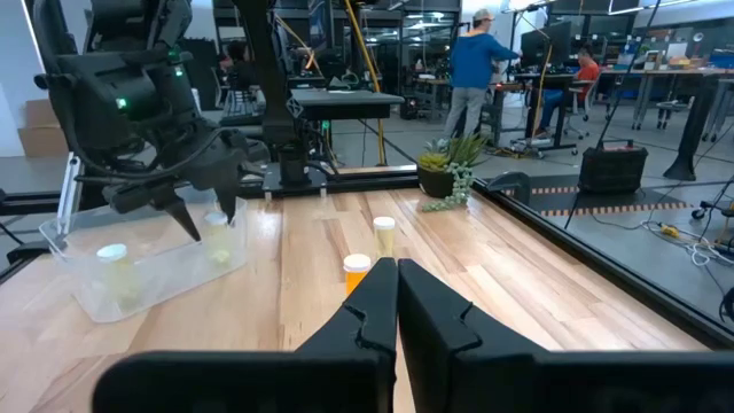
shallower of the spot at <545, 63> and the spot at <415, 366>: The spot at <415, 366>
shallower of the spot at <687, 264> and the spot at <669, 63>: The spot at <687, 264>
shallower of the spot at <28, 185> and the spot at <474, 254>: The spot at <474, 254>
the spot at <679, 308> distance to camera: 0.37 m
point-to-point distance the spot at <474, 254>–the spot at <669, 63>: 5.59 m
